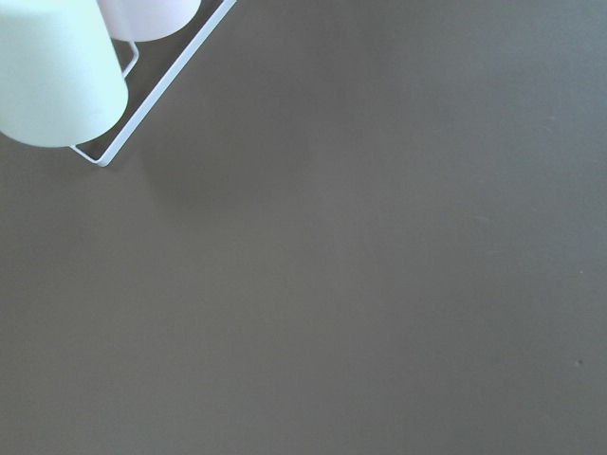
| camera depth of pixel (430, 328) (centimeters) | 28.4 |
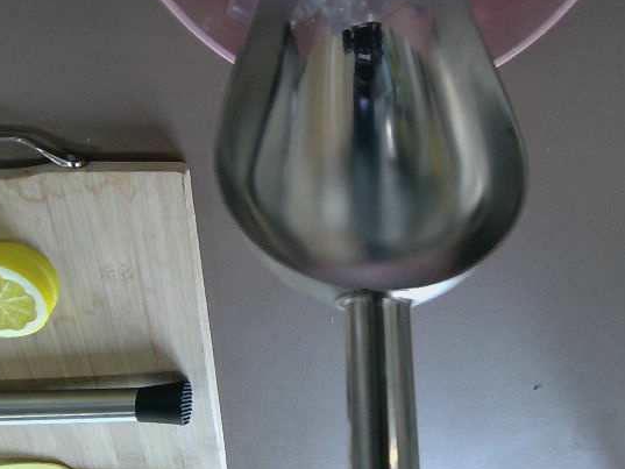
| camera depth of pixel (249, 11) (centimeters) | 23.6 |
